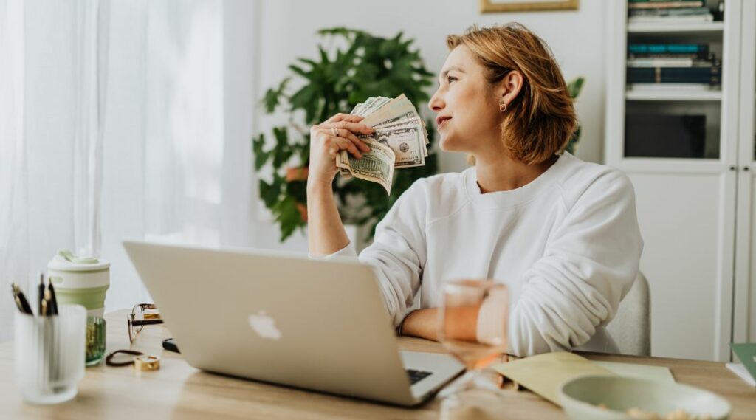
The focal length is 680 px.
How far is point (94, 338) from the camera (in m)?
0.990
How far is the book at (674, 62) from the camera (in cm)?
276.8
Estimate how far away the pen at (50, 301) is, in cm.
82.1
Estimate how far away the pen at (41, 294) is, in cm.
85.2
